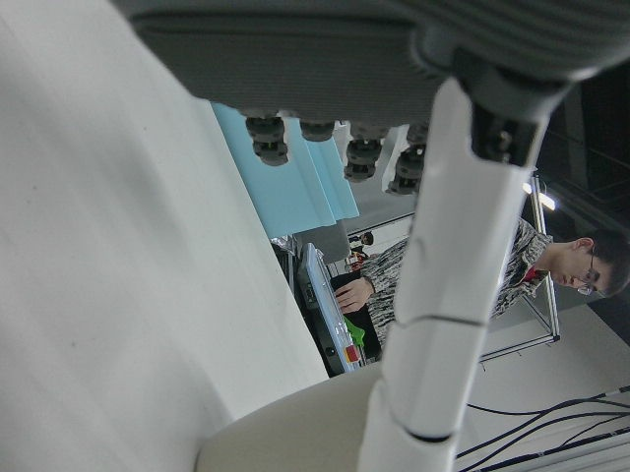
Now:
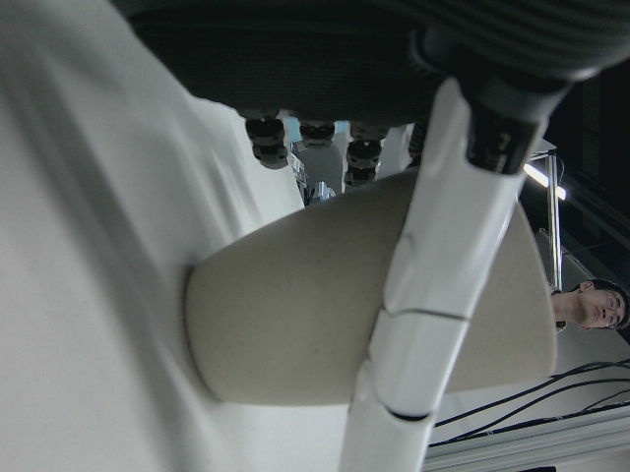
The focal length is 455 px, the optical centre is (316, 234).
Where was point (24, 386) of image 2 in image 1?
out of view
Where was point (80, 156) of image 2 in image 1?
[127, 426]
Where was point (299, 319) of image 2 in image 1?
out of view
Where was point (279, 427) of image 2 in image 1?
out of view
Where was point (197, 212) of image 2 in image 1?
[200, 396]
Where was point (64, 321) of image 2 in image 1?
out of view
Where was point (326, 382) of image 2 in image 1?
out of view
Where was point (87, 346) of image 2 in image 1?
out of view
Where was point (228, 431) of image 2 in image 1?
out of view
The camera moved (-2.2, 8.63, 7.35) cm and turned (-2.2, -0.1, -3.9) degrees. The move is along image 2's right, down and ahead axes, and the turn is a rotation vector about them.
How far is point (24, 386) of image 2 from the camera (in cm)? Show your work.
In image 1: out of view, so can't triangulate
Depth ≈ 8.1 cm
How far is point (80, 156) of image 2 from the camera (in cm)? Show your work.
In image 1: (127, 426)
Lens distortion: small
Without the rotation = (127, 426) rotated by (2.2, 0.1, 3.9) degrees = (119, 393)
Shift in y = 393 - 156 = 237 px
Pixels from centre = 393 - 234 = 159 px
Depth = (focal length * move down - pixels from centre * move ahead) / shift = (455 * 8.63 - 159 * 7.35) / 237 = (3926.65 - 1168.65) / 237 = 2758 / 237 = 11.6 cm
